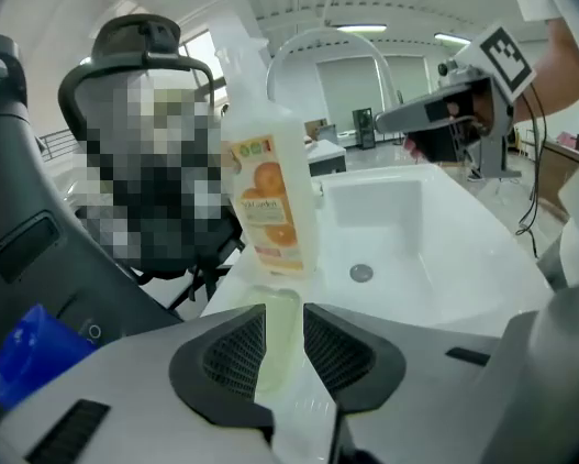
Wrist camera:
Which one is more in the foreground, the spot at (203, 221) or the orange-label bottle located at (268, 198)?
the orange-label bottle located at (268, 198)

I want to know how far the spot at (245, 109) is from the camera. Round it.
around 5 inches

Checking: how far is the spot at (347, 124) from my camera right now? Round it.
around 162 inches

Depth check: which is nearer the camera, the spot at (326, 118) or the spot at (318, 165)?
the spot at (318, 165)

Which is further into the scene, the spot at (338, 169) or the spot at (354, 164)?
the spot at (354, 164)

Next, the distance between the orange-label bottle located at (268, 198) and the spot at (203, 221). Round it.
around 16 inches

